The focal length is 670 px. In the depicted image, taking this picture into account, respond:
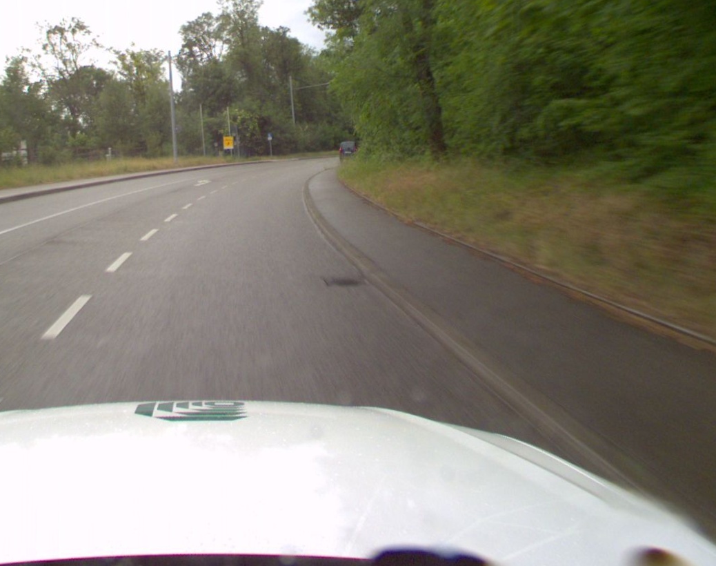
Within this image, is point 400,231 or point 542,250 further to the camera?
point 400,231

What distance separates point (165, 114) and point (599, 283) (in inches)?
2277

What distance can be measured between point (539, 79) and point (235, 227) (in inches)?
225

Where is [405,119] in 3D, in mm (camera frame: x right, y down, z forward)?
(1223, -4493, 19087)

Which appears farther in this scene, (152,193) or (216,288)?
(152,193)

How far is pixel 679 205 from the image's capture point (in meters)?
7.98

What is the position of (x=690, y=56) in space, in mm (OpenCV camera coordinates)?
(2661, -1897, 6205)

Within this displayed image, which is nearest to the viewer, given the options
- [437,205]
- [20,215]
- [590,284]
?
[590,284]

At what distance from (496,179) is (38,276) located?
7.15 meters

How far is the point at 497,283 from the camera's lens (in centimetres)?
707

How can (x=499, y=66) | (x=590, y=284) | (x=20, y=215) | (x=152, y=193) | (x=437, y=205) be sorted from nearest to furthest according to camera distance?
(x=590, y=284) < (x=499, y=66) < (x=437, y=205) < (x=20, y=215) < (x=152, y=193)

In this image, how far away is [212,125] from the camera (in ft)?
244

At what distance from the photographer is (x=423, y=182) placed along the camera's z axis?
13.7 metres

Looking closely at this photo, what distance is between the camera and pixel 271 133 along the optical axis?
238ft

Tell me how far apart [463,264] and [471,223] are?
1559mm

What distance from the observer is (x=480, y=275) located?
7.54 m

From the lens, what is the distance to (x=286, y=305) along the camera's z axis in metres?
6.68

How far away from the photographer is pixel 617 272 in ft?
21.1

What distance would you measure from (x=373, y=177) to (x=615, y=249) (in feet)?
37.7

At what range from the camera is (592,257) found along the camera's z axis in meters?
7.04

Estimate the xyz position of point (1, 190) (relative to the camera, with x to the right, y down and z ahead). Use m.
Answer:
(-12.61, -2.94, 21.56)

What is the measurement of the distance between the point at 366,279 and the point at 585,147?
14.1 ft

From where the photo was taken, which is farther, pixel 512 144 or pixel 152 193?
pixel 152 193
